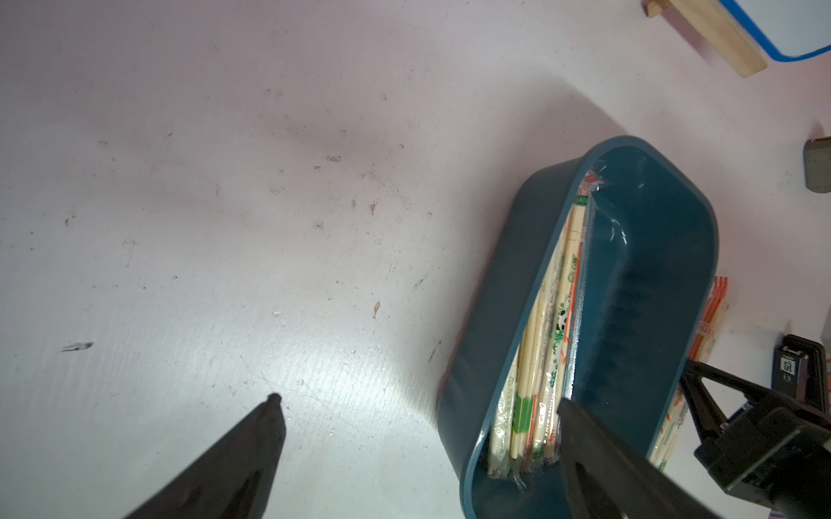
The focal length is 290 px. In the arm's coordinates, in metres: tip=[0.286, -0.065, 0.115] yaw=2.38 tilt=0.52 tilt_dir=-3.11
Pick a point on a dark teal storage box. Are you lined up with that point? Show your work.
Dark teal storage box: pixel (650, 265)
Spot straight below the gripper: (357, 321)
Gap right in the picture ~ 0.252 m
Gap up in the picture ~ 0.024 m
Picture right, in the arm's axes = (cos(yaw), sin(yaw)) = (cos(2.38), sin(2.38)) = (-0.724, 0.690)
Picture up, in the arm's axes = (-sin(yaw), cos(yaw)) = (-0.690, -0.724)
Move = gap right * picture right + gap up * picture up = 0.252 * (-0.724, 0.690) + 0.024 * (-0.690, -0.724) = (-0.199, 0.157) m
Goal = tip + move = (0.286, -0.065) + (-0.199, 0.157) = (0.087, 0.092) m
Distance to move = sqrt((-0.199)**2 + 0.157**2) = 0.253 m
Lined up (within 0.02 m)? 0.253 >= 0.02, so no
